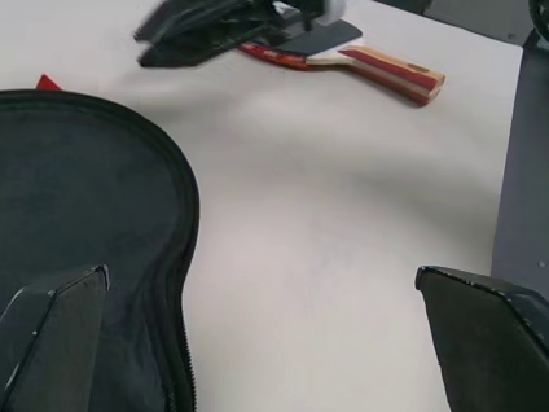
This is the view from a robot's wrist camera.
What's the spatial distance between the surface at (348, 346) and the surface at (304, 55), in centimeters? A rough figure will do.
~32 cm

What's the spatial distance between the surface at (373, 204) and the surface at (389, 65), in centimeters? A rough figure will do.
~19 cm

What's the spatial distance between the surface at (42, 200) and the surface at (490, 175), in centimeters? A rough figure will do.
~35 cm

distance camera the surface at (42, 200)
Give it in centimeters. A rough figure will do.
~28 cm

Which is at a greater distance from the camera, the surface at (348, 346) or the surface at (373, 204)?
The surface at (373, 204)

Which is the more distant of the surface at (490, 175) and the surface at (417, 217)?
The surface at (490, 175)

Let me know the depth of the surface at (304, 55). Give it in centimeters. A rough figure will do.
~51 cm

